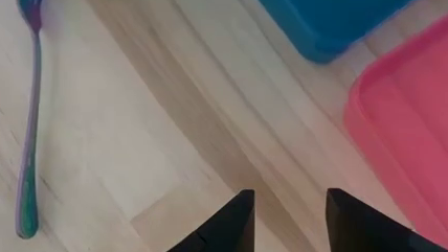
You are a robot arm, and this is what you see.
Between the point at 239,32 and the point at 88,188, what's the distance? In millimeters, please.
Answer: Roughly 152 millimeters in a straight line.
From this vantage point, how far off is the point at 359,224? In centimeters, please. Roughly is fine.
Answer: 8 centimeters, roughly.
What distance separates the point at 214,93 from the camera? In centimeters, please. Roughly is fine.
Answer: About 24 centimeters from the camera.
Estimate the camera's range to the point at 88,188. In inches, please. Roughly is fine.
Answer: Maybe 10 inches.
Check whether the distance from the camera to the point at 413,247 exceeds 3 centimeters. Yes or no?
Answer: yes
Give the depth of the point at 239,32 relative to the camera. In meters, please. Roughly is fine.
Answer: I'd estimate 0.25 meters.
